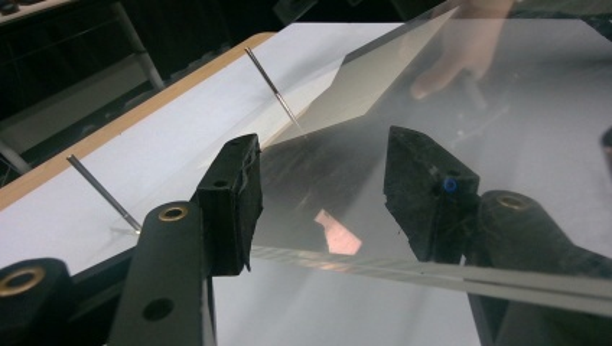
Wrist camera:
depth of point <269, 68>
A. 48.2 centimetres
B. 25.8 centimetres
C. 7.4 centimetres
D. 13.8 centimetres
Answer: A. 48.2 centimetres
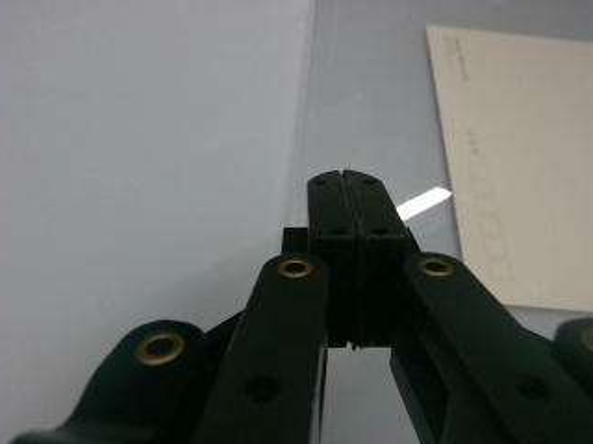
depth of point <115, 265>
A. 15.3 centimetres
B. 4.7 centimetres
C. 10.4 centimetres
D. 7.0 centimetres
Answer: A. 15.3 centimetres
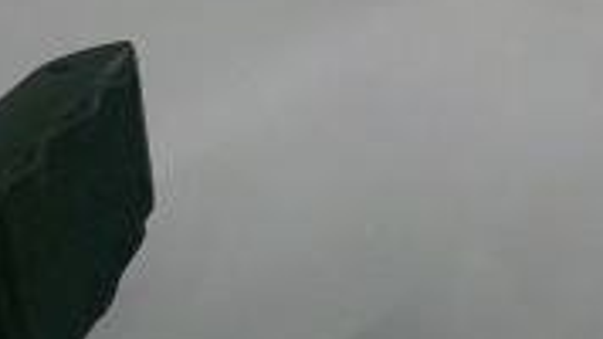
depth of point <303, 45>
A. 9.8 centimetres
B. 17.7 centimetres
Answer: B. 17.7 centimetres
